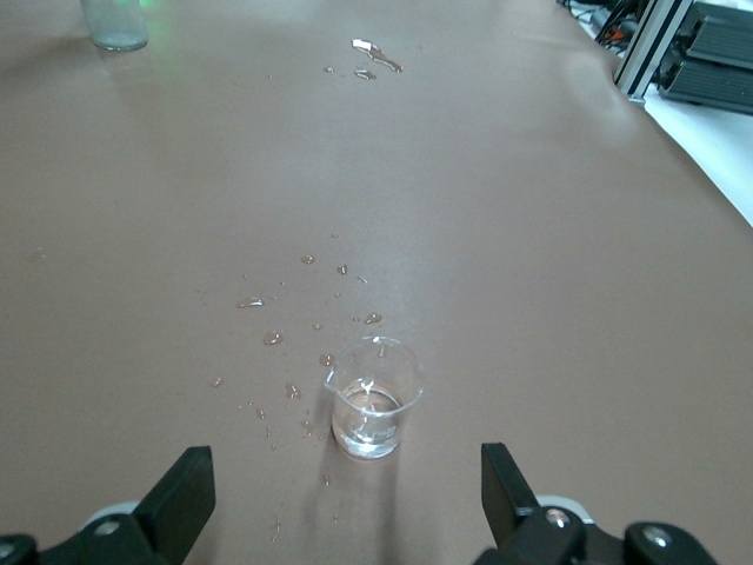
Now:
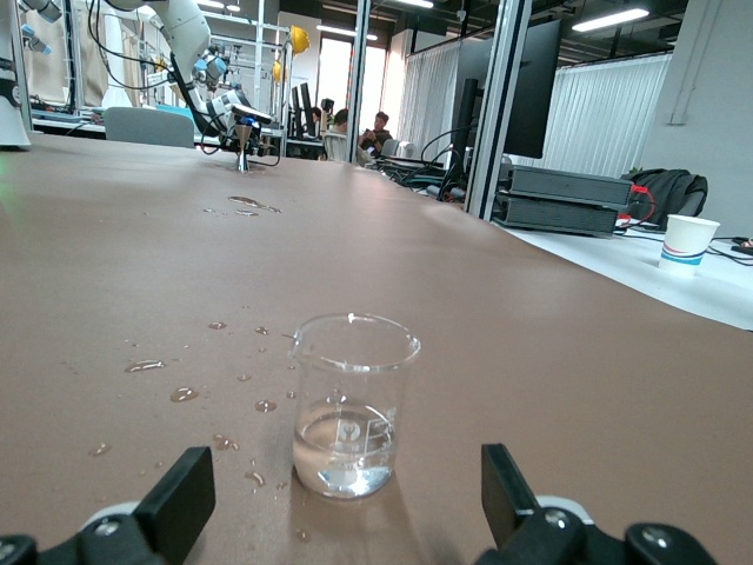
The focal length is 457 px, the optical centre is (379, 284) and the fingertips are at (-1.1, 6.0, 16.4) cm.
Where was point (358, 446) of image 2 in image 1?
[370, 428]
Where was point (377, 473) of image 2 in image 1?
[382, 447]
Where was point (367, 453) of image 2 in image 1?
[376, 433]
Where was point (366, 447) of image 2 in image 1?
[376, 429]
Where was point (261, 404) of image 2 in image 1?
[325, 356]
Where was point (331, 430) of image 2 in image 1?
[358, 407]
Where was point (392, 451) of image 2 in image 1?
[396, 433]
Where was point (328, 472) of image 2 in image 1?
[349, 440]
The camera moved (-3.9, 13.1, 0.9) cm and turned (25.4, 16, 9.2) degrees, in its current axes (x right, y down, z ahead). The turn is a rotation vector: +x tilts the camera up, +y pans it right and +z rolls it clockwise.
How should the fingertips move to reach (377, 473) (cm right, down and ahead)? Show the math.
Match in image 1: (382, 447)
Lens distortion: small
Corrected for the turn = (382, 447) rotated by (-25.4, -16, -9.2) degrees = (285, 763)
Disparity in y = 763 - 473 = 290 px
Pixels from centre = 763 - 284 = 479 px
Depth = (focal length * move down - pixels from centre * move ahead) / disparity = (457 * 13.1 - 479 * 0.9) / 290 = (5986.7 - 431.1) / 290 = 5555.6 / 290 = 19.2 cm
Right of the camera = (x - centre x) * depth / focal length = (377 - 379) * 19.2 / 457 = -0.1 cm
Down from the camera = (y - centre y) * depth / focal length = (473 - 284) * 19.2 / 457 = 7.9 cm
From the fingertips = (right, down, depth) - fingertips = (-0.1, 7.9, 19.2) - (-1.1, 6.0, 16.4) = (1.0, 1.9, 2.8) cm
Is that point where the fingertips would close? no
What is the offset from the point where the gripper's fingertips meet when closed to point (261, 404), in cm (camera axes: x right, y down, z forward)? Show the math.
Match in image 1: (325, 356)
Lens distortion: small
Corrected for the turn = (325, 356) rotated by (-25.4, -16, -9.2) degrees = (195, 638)
Disparity in y = 638 - 404 = 234 px
Pixels from centre = 638 - 284 = 354 px
Depth = (focal length * move down - pixels from centre * move ahead) / disparity = (457 * 13.1 - 354 * 0.9) / 234 = (5986.7 - 318.6) / 234 = 5668.1 / 234 = 24.2 cm
Right of the camera = (x - centre x) * depth / focal length = (261 - 379) * 24.2 / 457 = -6.2 cm
Down from the camera = (y - centre y) * depth / focal length = (404 - 284) * 24.2 / 457 = 6.4 cm
From the fingertips = (right, down, depth) - fingertips = (-6.2, 6.4, 24.2) - (-1.1, 6.0, 16.4) = (-5.1, 0.4, 7.8) cm
Is that point where the fingertips would close? no
